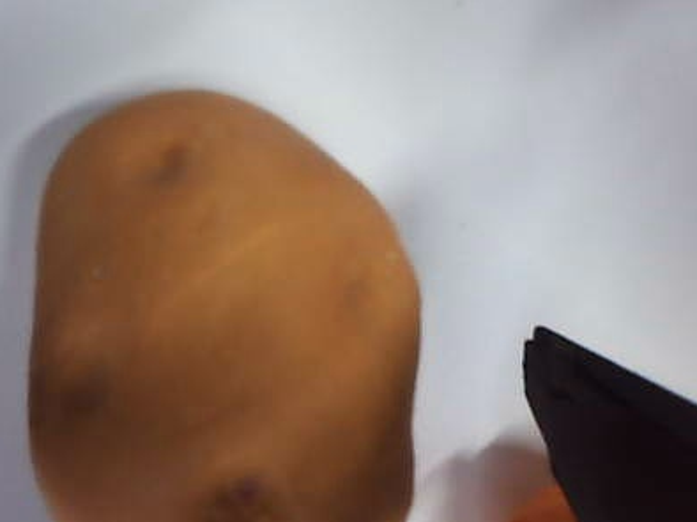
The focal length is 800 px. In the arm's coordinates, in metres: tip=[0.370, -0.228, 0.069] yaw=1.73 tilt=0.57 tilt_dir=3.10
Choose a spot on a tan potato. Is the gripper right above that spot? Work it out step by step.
Tan potato: pixel (218, 356)
Going straight down, the gripper lands at: (257, 358)
Error right in the image: about -0.008 m
Error up in the image: about 0.000 m
Image right, in the arm's axes = (cos(yaw), sin(yaw)) = (cos(1.73), sin(1.73)) = (-0.159, 0.987)
Image up, in the arm's axes = (-sin(yaw), cos(yaw)) = (-0.987, -0.159)
Move = error right * image right + error up * image up = -0.008 * (-0.159, 0.987) + 0.000 * (-0.987, -0.159) = (0.001, -0.008) m
Target = tip + move = (0.370, -0.228) + (0.001, -0.008) = (0.371, -0.236) m
Distance to move = sqrt(0.001^2 + (-0.008)^2) = 0.008 m
Lined up (within 0.02 m)? 0.008 < 0.02, so yes
